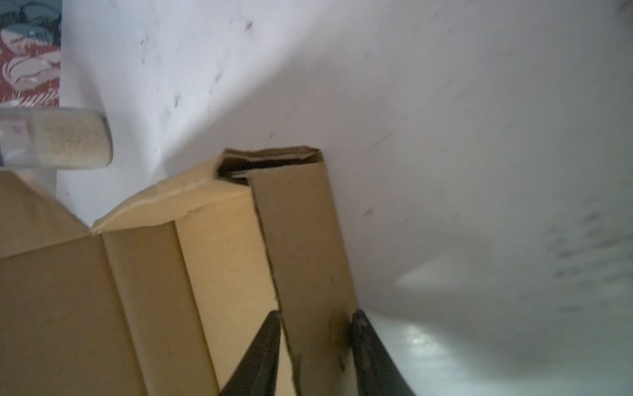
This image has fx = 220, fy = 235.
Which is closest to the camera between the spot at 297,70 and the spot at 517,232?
The spot at 517,232.
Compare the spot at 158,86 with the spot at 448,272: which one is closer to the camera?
The spot at 448,272.
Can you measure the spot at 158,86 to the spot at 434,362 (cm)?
Approximately 24.2 cm.
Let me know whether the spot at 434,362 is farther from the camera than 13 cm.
No.
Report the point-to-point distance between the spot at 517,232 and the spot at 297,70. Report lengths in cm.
Approximately 10.3 cm.
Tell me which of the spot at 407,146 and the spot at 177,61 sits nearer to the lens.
The spot at 407,146.
